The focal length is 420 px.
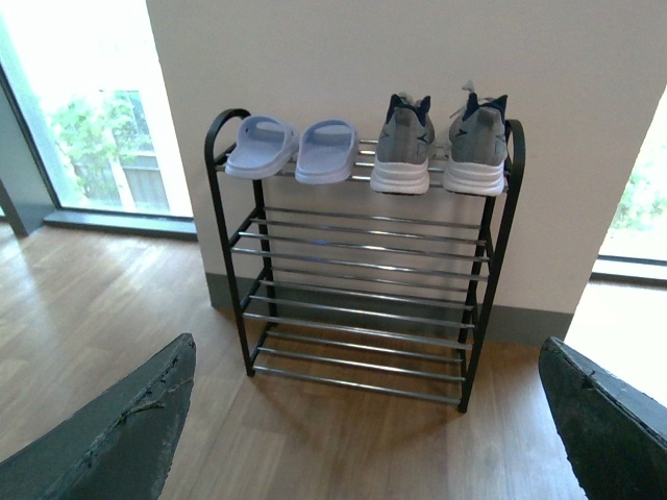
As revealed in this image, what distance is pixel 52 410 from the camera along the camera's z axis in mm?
957

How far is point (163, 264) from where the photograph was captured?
141.3 centimetres

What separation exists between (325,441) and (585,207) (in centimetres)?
66.0

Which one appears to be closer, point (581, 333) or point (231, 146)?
point (231, 146)

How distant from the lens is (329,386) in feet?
3.06

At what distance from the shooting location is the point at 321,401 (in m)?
0.90

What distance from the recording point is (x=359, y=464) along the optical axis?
78.3cm

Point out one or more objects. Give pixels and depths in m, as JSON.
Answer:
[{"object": "sneakers", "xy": [408, 145], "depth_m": 0.574}]

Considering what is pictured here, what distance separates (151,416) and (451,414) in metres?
0.88

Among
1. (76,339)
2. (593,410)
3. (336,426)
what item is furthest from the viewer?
(76,339)

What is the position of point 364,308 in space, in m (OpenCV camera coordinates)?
(0.071, 0.126, 0.969)

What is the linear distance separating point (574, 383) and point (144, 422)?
0.09 meters

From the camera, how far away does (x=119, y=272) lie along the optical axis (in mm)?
1406

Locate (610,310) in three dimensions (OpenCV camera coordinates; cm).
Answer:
(73.6, 15.0, 109.5)

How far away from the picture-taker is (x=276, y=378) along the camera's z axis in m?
0.96

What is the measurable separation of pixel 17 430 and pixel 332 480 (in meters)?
0.71

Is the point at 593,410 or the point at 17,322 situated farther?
the point at 17,322

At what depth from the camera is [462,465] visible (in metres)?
0.77
